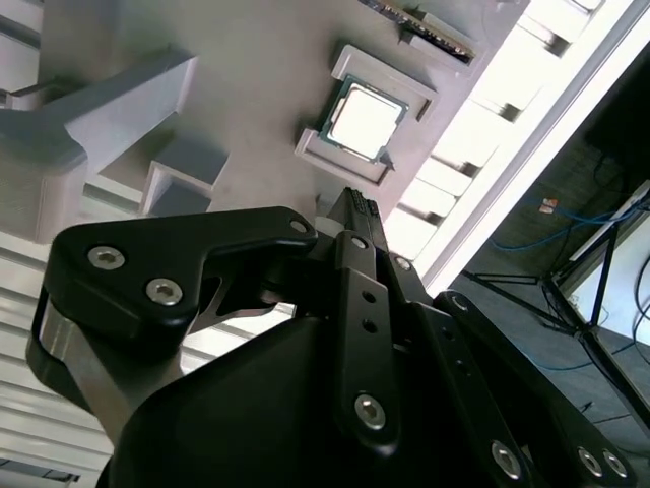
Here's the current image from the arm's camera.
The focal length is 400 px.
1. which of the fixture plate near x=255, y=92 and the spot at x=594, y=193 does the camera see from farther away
spot at x=594, y=193
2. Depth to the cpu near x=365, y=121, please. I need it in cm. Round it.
22
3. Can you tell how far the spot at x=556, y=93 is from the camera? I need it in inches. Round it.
9
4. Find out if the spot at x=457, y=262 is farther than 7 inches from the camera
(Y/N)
Y
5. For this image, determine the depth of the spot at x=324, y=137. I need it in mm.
225
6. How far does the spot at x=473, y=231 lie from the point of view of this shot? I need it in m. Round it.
0.28
